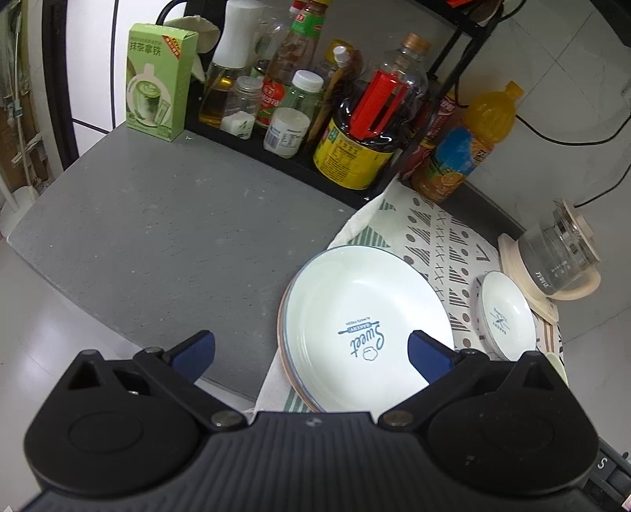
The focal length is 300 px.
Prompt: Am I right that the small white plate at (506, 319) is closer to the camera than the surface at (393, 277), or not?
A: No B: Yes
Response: A

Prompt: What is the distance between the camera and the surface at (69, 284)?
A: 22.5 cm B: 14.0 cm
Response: A

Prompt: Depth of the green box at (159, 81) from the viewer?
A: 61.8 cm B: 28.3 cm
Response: B

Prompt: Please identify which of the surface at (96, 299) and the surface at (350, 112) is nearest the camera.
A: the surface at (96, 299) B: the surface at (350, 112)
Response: A

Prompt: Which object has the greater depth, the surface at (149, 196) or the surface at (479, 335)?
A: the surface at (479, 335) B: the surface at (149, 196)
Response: A

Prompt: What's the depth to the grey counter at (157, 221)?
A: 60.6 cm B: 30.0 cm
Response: B

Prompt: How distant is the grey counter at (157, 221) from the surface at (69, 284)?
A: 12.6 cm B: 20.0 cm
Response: A

